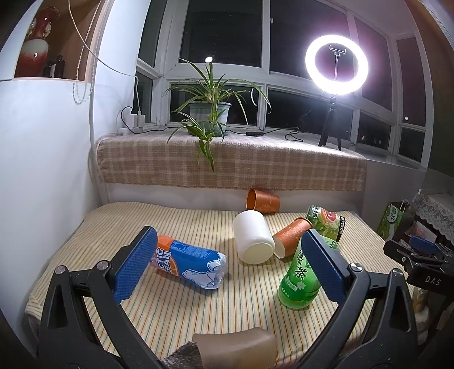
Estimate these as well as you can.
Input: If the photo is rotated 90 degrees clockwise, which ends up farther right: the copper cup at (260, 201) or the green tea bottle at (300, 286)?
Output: the copper cup
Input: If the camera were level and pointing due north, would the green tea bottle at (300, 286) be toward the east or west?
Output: east
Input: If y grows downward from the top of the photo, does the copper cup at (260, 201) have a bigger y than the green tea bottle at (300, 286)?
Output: no
